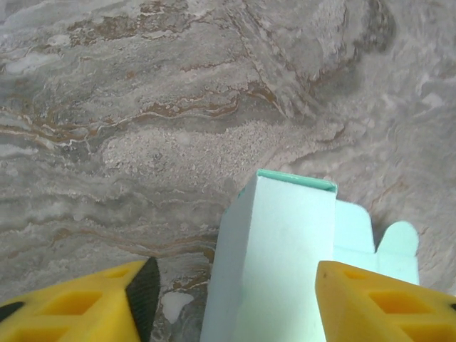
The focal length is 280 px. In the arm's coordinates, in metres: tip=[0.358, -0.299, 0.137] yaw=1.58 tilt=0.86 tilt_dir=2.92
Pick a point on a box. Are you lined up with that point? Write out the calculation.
Box: at (285, 249)
Going straight down, the gripper lands at: (194, 281)
Gap right in the picture ≈ 0.026 m
Gap up in the picture ≈ 0.011 m
Picture right, in the arm's axes = (cos(yaw), sin(yaw)) = (cos(1.58), sin(1.58)) = (-0.009, 1.000)
Picture up, in the arm's axes = (-sin(yaw), cos(yaw)) = (-1.000, -0.009)
Move = gap right × picture right + gap up × picture up = 0.026 × (-0.009, 1.000) + 0.011 × (-1.000, -0.009) = (-0.011, 0.026) m
Goal = tip + move = (0.358, -0.299) + (-0.011, 0.026) = (0.347, -0.273) m
Distance to move = √((-0.011)² + 0.026²) = 0.028 m
Lined up (within 0.02 m)? 0.028 ≥ 0.02, so no
